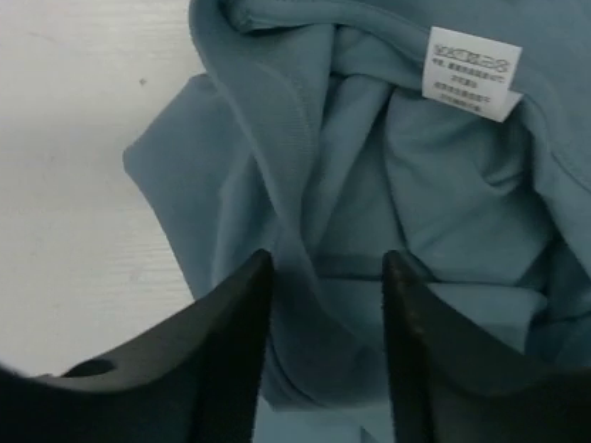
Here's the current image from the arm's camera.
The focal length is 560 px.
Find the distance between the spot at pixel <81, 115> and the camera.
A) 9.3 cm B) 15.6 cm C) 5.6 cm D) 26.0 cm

D

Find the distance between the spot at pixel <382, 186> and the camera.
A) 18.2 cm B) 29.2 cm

A

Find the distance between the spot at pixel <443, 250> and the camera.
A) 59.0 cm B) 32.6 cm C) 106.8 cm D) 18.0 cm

D

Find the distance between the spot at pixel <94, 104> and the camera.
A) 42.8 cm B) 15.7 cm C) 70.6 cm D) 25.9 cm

D

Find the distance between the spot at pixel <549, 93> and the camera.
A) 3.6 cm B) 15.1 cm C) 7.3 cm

B

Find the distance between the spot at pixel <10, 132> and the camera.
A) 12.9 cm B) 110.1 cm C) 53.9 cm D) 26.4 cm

D

